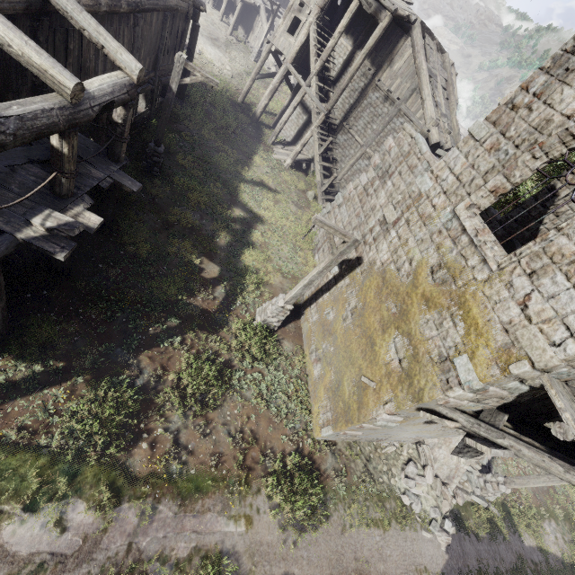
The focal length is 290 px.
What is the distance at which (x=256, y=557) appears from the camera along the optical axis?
6.75 meters

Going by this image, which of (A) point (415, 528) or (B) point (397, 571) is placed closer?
(B) point (397, 571)

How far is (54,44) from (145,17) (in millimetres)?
4973

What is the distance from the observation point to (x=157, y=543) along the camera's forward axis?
606cm

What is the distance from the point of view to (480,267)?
6.37 metres

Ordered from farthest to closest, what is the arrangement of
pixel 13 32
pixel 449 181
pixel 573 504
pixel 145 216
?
1. pixel 573 504
2. pixel 145 216
3. pixel 449 181
4. pixel 13 32

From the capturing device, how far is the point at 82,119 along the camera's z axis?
19.2 feet

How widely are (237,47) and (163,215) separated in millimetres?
25947

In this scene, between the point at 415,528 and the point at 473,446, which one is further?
the point at 415,528

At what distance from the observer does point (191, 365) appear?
906 cm

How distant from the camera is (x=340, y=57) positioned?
1880cm

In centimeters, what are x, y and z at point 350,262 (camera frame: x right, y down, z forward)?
(229, -89, 1038)

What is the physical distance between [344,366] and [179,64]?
1163 centimetres

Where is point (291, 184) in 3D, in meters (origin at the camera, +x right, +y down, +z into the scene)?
(0.27, -6.97, 19.48)

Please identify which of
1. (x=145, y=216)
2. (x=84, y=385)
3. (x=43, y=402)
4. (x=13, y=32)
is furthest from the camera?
(x=145, y=216)

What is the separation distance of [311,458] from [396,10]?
2042 centimetres

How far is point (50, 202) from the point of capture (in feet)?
21.4

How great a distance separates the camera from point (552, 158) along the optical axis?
597 cm

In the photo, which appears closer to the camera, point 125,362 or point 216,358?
point 125,362

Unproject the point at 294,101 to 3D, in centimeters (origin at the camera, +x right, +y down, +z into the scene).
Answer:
(45, -1228, 1903)

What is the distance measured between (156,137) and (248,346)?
366 inches

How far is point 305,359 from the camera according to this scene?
10.9 m

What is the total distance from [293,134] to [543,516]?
84.9ft
